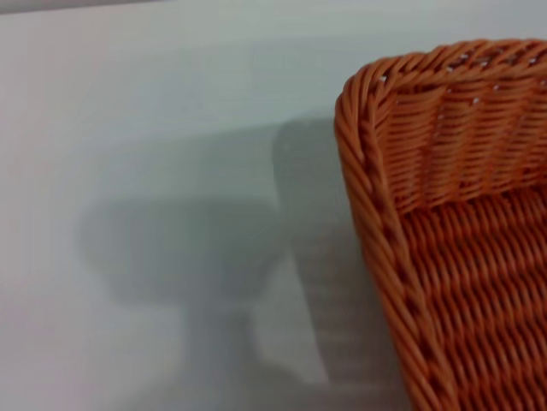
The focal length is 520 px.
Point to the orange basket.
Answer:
[444,223]

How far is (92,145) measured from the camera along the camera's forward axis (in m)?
0.286

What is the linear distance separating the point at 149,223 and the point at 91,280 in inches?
1.59

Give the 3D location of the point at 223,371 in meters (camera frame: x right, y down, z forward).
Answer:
(-0.021, 0.078, 0.251)

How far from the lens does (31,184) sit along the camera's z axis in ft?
0.889

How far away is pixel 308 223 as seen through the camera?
11.33 inches

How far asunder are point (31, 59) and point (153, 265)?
0.142m

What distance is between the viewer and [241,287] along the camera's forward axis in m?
0.267

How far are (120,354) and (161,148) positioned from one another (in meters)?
0.112

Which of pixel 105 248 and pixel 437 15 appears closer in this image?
pixel 105 248

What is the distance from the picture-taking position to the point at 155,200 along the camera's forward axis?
0.279m

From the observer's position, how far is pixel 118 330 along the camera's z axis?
251 millimetres

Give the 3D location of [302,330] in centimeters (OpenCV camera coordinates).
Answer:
(1.8, 6.2, 26.4)

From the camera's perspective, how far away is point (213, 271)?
26.8 cm

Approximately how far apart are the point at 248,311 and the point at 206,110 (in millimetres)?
120

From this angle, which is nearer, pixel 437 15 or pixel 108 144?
pixel 108 144

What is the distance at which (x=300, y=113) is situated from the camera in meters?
0.315
